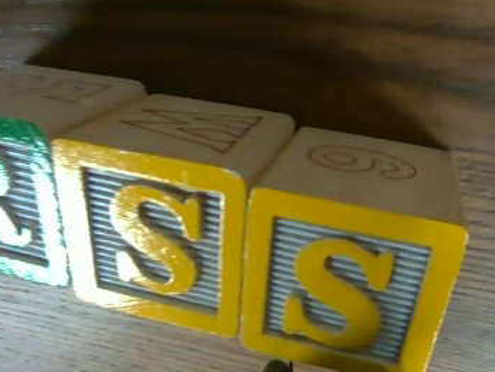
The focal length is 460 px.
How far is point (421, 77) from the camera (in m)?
0.080
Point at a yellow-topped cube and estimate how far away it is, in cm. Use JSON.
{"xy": [359, 234], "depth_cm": 6.2}
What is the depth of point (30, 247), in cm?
7.8
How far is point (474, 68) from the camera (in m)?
0.078
